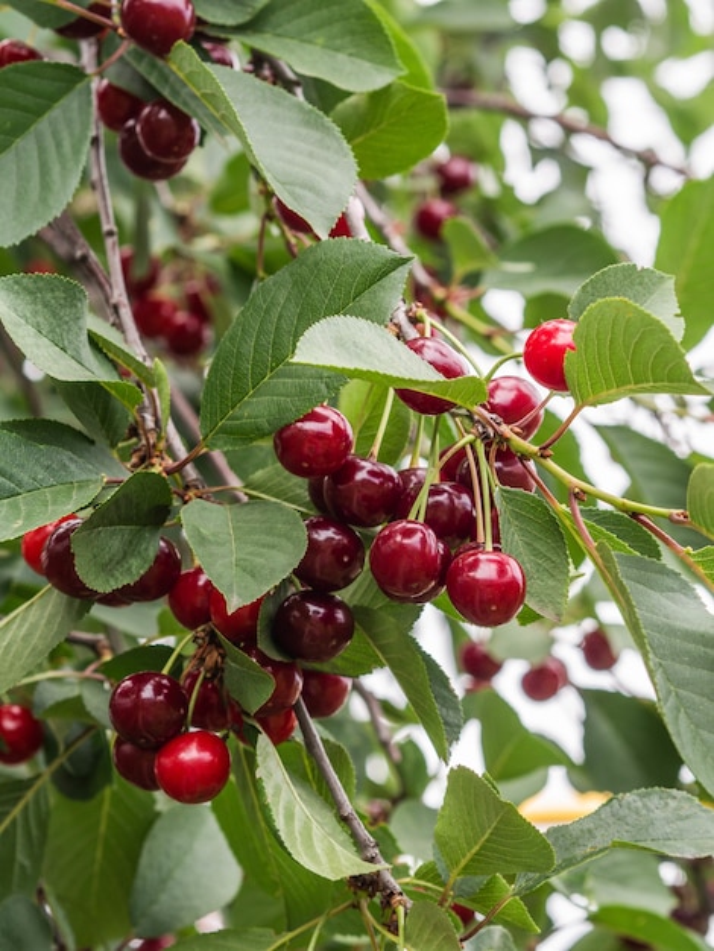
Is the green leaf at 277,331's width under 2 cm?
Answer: no
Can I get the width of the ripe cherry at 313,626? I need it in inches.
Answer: 0.8 in
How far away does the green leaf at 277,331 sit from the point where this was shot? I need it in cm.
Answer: 43.7 cm
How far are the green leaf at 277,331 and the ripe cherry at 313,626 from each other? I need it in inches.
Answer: 2.9 in
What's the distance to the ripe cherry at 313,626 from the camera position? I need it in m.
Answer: 0.431 m
